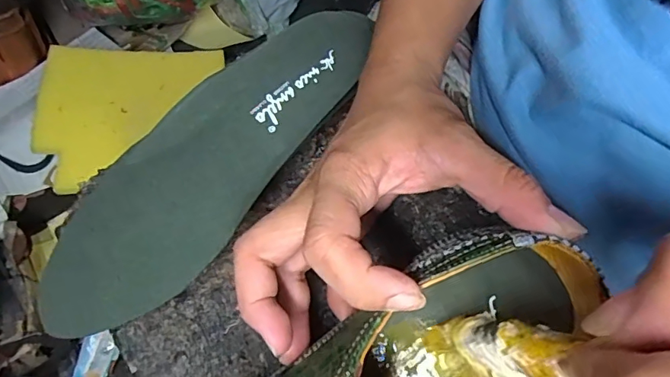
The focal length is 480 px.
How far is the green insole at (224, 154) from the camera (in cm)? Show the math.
Edge pixels: (44, 331), (363, 15)
True size ≈ 29.2 cm
Size in pixels = √((363 − 44)² + (331 − 15)²) = 449 px
Distance = focal length × true size / size in pixels = 480 × 29.2 / 449 = 31.2 cm
